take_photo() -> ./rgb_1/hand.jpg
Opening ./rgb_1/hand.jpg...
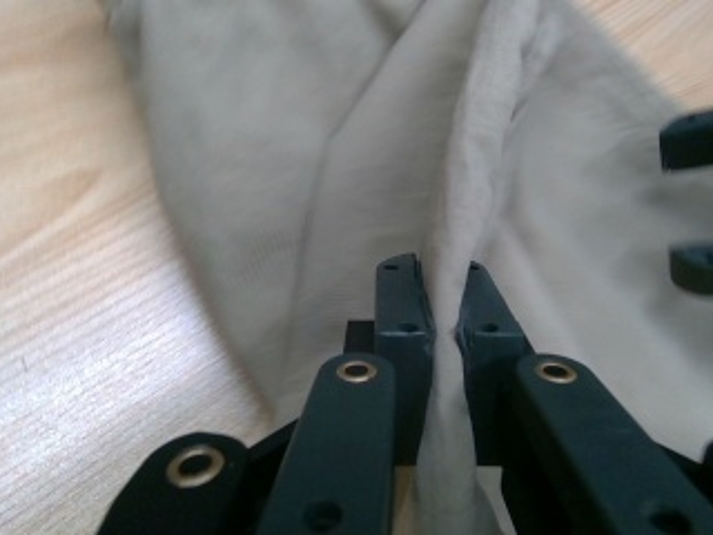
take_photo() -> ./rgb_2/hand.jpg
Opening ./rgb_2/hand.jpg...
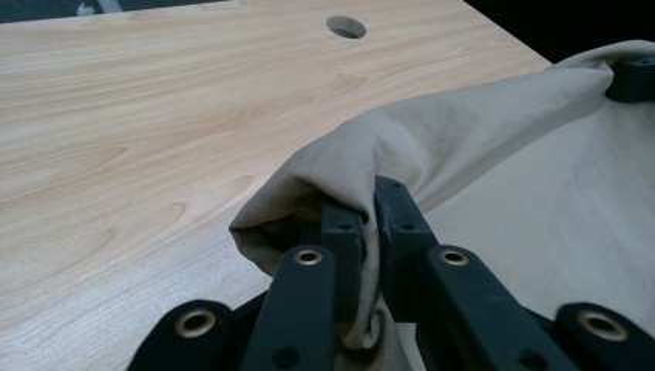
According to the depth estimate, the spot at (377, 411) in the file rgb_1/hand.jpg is 64 millimetres from the camera.
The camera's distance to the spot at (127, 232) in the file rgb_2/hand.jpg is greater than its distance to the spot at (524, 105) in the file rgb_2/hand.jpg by 41 millimetres.
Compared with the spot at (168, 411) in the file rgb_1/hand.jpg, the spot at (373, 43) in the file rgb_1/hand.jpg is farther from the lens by 78 millimetres.
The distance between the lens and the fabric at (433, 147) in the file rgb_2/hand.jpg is 143 millimetres.
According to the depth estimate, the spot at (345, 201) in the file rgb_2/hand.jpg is 92 millimetres from the camera.
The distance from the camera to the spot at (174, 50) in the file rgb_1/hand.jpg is 180 millimetres.
